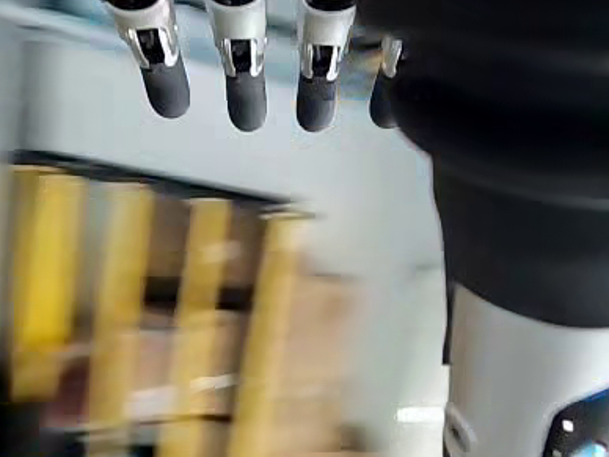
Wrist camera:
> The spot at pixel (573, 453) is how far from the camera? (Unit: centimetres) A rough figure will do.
9 centimetres.
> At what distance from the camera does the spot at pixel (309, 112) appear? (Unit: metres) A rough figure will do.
0.21 metres.
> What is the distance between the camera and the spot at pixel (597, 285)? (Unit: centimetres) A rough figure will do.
7 centimetres.
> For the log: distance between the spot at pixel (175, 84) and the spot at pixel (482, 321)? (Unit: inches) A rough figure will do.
5 inches.
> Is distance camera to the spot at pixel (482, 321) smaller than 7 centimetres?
No.
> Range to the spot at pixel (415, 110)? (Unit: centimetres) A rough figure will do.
8 centimetres.
